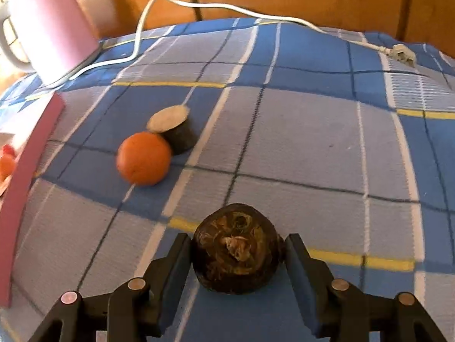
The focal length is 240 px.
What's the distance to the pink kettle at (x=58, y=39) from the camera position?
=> 0.287 meters
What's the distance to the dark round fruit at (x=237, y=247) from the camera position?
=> 0.107 meters
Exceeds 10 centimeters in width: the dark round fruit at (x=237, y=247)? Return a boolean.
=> false
